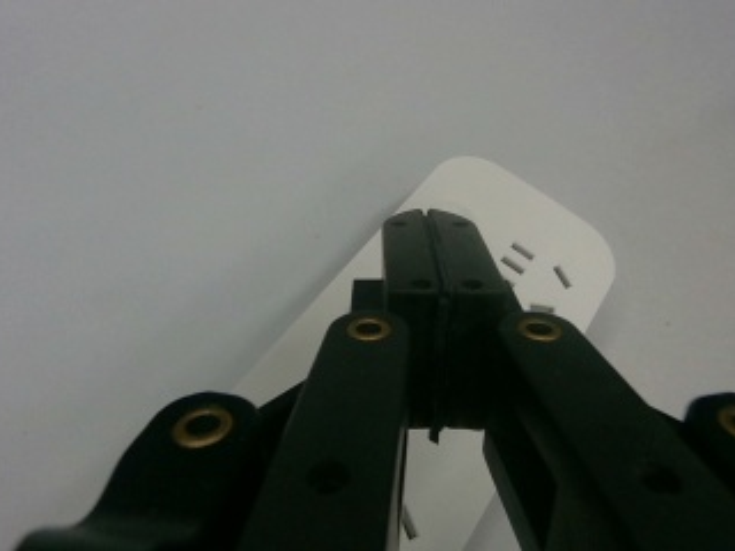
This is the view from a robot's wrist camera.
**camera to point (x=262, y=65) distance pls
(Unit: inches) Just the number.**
8.8

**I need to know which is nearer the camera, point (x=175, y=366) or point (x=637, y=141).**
point (x=175, y=366)

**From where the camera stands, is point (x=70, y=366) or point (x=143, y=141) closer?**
point (x=70, y=366)

